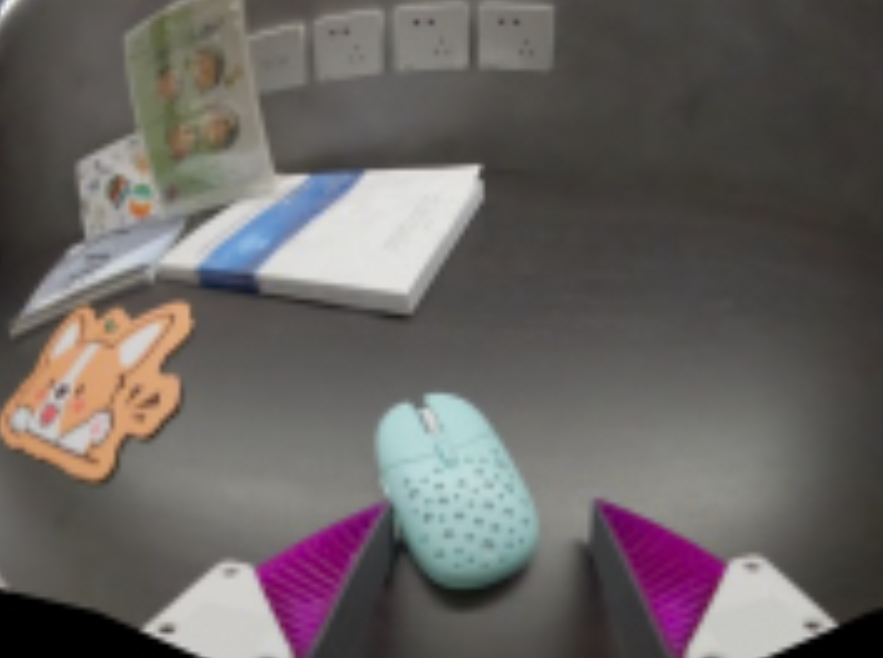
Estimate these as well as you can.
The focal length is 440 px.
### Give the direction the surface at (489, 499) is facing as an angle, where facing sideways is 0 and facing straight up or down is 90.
68 deg

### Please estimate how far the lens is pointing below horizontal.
39 deg

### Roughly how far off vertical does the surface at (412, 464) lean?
67 deg

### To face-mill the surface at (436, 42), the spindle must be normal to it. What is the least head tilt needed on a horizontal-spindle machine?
0 deg

